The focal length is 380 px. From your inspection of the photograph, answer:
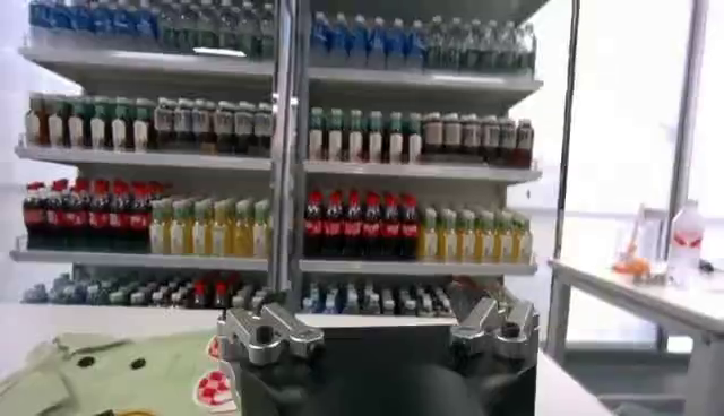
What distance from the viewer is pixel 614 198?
2074mm

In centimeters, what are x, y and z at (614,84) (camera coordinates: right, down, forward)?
(135.2, -71.3, 201.8)

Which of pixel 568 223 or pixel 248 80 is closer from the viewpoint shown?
pixel 248 80

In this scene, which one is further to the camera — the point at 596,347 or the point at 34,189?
the point at 596,347

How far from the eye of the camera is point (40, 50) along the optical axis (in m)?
1.306

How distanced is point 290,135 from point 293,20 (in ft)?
1.304

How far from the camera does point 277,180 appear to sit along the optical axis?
124.6 cm

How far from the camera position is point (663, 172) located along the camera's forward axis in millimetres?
2078

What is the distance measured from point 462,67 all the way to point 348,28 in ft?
1.497

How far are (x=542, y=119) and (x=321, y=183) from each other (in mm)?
1189

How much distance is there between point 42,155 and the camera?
4.217ft

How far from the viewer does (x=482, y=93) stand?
1.487m

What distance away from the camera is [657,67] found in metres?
2.028

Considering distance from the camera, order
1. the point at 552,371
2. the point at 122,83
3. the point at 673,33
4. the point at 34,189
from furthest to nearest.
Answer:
the point at 673,33 > the point at 122,83 > the point at 34,189 > the point at 552,371

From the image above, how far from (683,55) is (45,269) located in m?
3.508

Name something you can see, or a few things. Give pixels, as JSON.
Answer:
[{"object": "shirt", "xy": [125, 378]}]

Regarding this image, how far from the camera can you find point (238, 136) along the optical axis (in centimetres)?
137.3

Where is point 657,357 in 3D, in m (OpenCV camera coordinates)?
(1.738, 0.848, 2.210)
